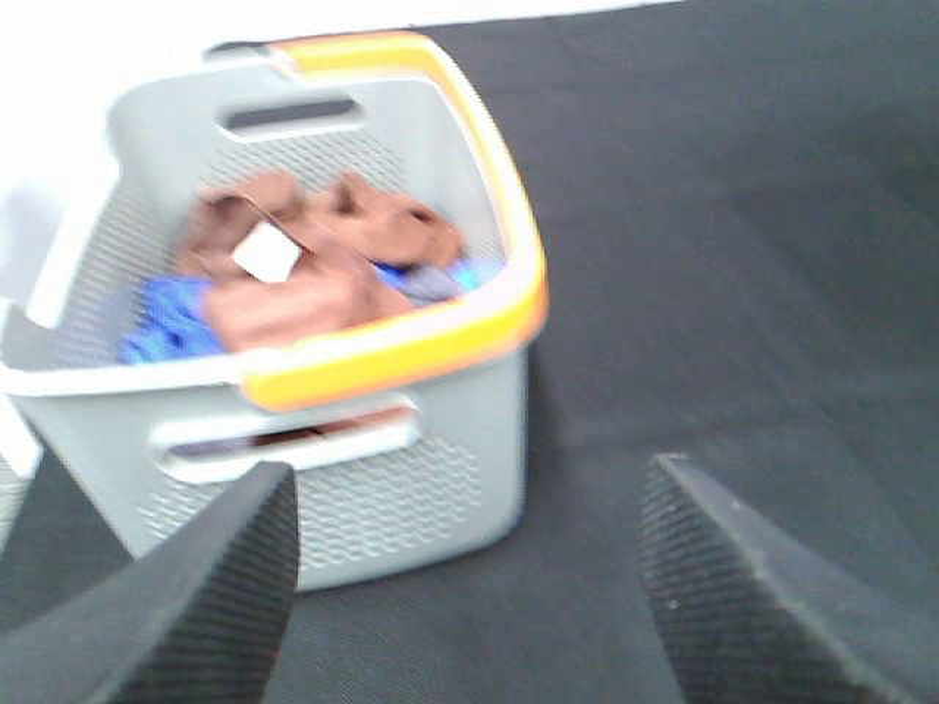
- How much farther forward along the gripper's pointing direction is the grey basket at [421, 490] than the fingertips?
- 228 mm
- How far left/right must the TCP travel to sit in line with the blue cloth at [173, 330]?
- 198 mm left
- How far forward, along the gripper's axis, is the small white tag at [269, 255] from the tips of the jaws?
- 363 mm
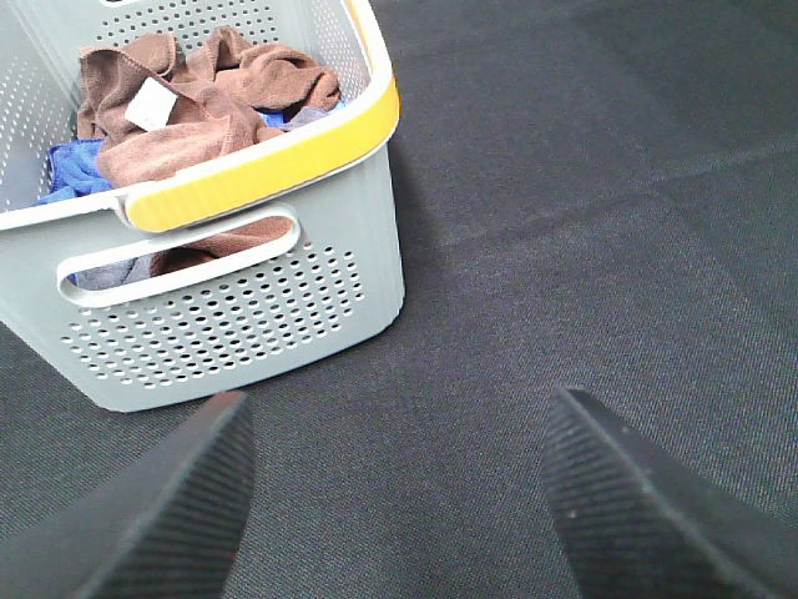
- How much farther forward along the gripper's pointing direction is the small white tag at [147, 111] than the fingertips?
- 353 mm
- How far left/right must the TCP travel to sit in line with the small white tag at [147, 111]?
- 172 mm left
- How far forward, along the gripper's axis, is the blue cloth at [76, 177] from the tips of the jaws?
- 373 mm
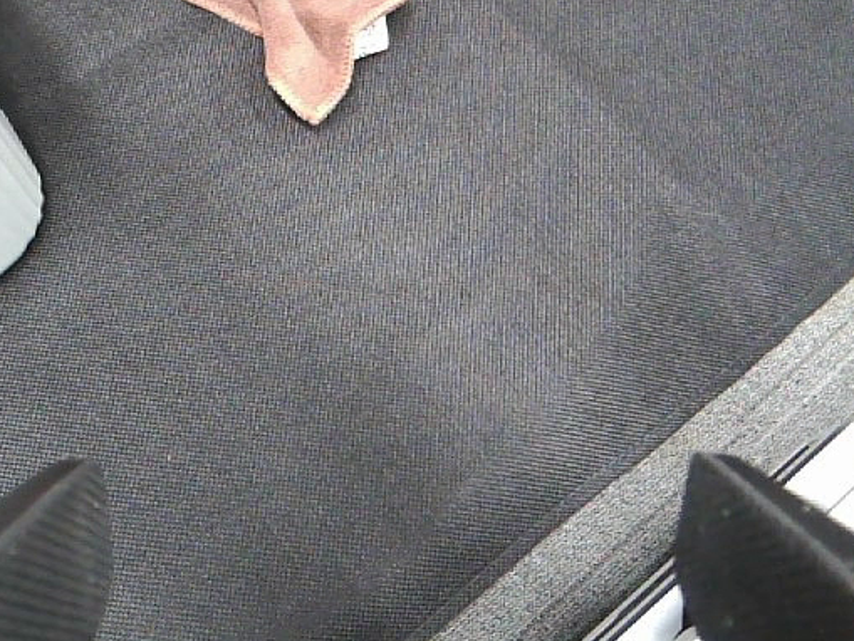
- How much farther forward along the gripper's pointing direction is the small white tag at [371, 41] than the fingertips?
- 307 mm
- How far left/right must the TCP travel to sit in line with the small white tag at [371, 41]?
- 6 mm left
